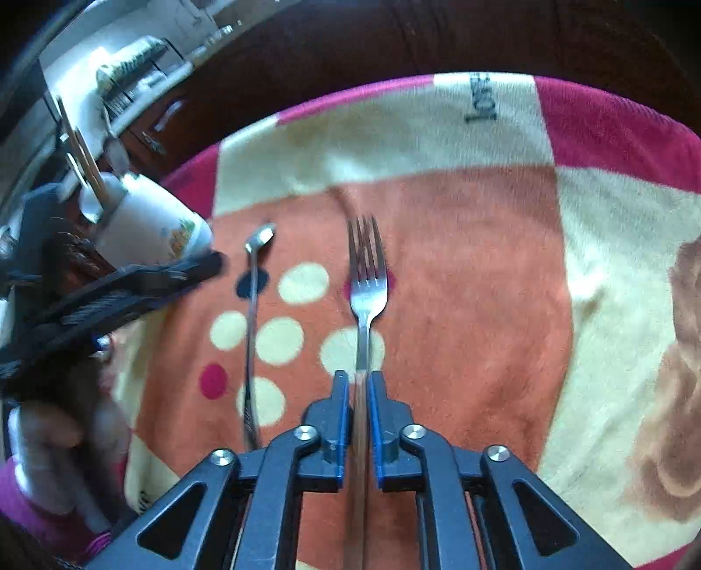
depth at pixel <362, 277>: 163 mm
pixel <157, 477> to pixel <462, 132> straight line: 383 mm
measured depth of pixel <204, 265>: 153 mm
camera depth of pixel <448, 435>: 110 mm
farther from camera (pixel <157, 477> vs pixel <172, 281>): pixel <157, 477>
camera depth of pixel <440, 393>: 120 mm
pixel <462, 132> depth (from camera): 153 mm
